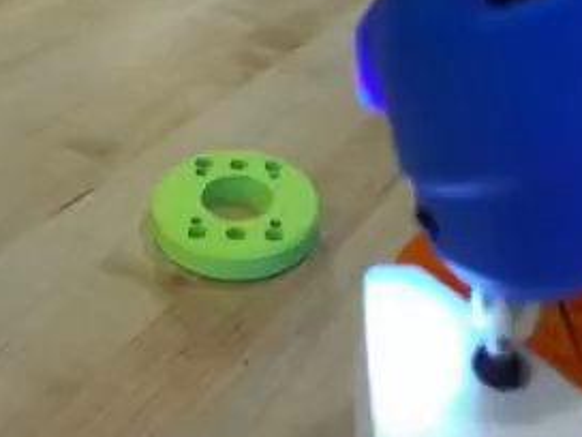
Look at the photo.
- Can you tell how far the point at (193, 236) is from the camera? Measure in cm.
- 40.0 cm.
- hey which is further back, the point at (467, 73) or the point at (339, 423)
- The point at (339, 423).
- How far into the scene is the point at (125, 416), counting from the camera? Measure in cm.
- 33.4 cm.
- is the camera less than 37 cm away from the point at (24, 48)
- Nope.
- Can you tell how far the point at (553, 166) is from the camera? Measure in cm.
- 10.7 cm.
